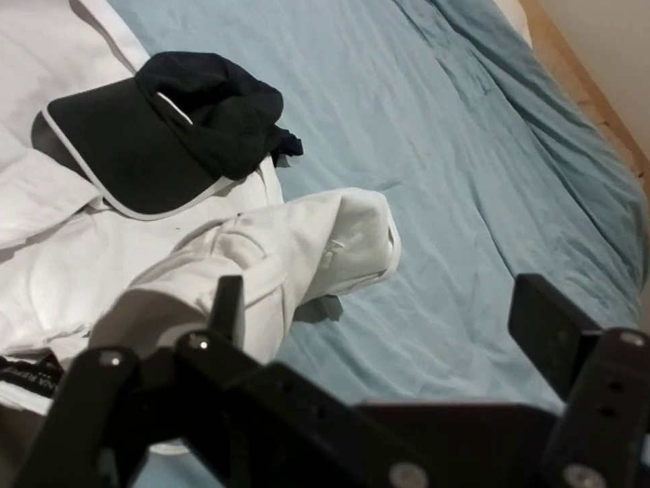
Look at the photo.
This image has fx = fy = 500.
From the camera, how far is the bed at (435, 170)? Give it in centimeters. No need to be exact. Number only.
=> 86
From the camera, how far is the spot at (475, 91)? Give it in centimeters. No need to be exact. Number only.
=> 124
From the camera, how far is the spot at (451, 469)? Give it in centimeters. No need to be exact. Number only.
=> 8
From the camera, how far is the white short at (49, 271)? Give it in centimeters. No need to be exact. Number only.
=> 29
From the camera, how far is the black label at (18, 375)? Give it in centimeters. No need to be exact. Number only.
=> 21
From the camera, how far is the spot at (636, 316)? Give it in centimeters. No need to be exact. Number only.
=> 136
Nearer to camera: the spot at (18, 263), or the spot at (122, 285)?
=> spot at (18, 263)
